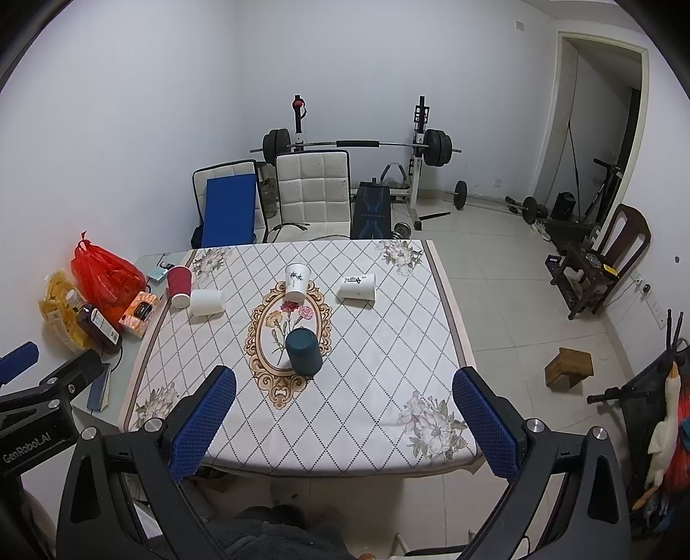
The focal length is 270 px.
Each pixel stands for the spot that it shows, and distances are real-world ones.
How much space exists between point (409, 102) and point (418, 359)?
220.8 centimetres

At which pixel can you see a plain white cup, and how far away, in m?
(207,301), 0.646 m

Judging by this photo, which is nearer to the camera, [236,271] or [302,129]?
[236,271]

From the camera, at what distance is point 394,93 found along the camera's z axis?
5.753 ft

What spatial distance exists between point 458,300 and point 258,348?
140.9 centimetres

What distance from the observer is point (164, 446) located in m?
0.063

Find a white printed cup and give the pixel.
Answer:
(297, 282)

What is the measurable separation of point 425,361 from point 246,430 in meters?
0.424

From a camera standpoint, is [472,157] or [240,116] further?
[472,157]

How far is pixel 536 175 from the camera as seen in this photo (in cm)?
218.3

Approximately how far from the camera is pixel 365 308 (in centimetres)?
69.3

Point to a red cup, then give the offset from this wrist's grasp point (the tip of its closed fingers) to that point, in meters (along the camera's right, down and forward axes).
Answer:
(179, 286), offset (-0.480, -0.055, 0.548)

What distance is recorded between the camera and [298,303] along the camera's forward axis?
709 mm

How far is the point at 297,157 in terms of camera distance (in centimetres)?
126.5

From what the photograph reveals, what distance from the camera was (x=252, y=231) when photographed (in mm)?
1294

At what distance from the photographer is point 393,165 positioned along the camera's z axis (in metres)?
2.247

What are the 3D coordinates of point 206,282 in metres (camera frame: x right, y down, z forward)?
(-0.433, -0.032, 0.774)

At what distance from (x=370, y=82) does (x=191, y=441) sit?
2425 mm

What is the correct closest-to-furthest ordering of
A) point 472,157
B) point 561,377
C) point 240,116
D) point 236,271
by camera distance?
point 236,271, point 561,377, point 240,116, point 472,157

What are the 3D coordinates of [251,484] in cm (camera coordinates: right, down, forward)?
(-40.6, 86.0, 91.3)

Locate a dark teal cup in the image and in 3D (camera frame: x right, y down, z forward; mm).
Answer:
(303,350), at (-74, 112, 501)

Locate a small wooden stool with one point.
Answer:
(569, 368)
